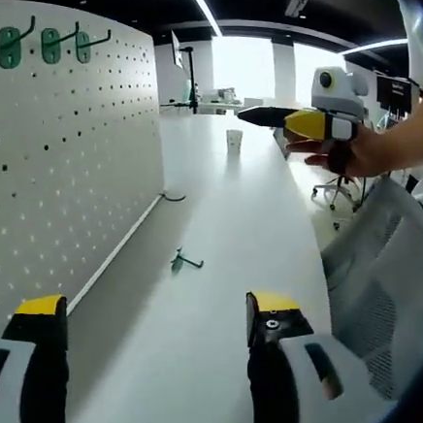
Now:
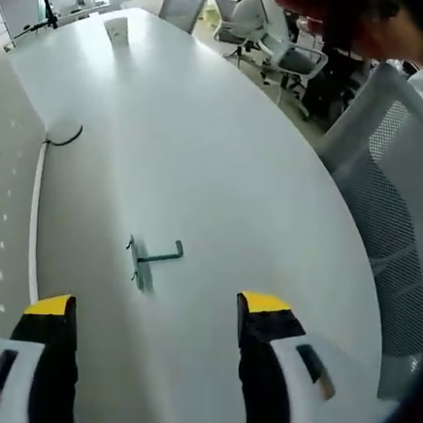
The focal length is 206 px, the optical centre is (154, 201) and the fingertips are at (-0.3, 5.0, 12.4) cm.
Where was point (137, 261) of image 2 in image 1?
[178, 256]
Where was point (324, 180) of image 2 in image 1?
[316, 267]
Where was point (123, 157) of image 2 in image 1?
[200, 219]
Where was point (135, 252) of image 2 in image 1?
[179, 254]
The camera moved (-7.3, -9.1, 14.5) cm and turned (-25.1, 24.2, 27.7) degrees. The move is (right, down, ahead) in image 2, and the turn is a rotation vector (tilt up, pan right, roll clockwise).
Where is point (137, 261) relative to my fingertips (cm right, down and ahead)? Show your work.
In image 1: (178, 256)
Lens distortion: small
Corrected for the turn = (178, 256) rotated by (25.1, -24.2, -27.7) degrees = (92, 170)
Parallax in y = 170 - 261 = -91 px
Pixels from centre = 170 - 201 = -31 px
Depth = (focal length × move down - pixels from centre × move ahead) / parallax = (206 × (-9.1) - (-31) × 14.5) / (-91) = (-1874.6 - (-449.5)) / (-91) = -1425.1 / (-91) = 15.7 cm
Right of the camera ≈ -1.3 cm
Down from the camera ≈ 4.7 cm
From the fingertips = (right, down, depth) - fingertips = (-1.3, 4.7, 15.7) - (-0.3, 5.0, 12.4) = (-1.0, -0.3, 3.3) cm
Between the fingers? no
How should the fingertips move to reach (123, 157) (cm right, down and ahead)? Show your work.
In image 1: (200, 219)
Lens distortion: small
Corrected for the turn = (200, 219) rotated by (25.1, -24.2, -27.7) degrees = (94, 124)
Parallax in y = 124 - 157 = -33 px
Pixels from centre = 124 - 201 = -77 px
Depth = (focal length × move down - pixels from centre × move ahead) / parallax = (206 × (-9.1) - (-77) × 14.5) / (-33) = (-1874.6 - (-1116.5)) / (-33) = -758.1 / (-33) = 23.0 cm
Right of the camera = (x - centre x) × depth / focal length = (123 - 154) × 23.0 / 206 = -3.5 cm
Down from the camera = (y - centre y) × depth / focal length = (157 - 201) × 23.0 / 206 = -4.9 cm
From the fingertips = (right, down, depth) - fingertips = (-3.5, -4.9, 23.0) - (-0.3, 5.0, 12.4) = (-3.2, -9.9, 10.6) cm
Between the fingers? no
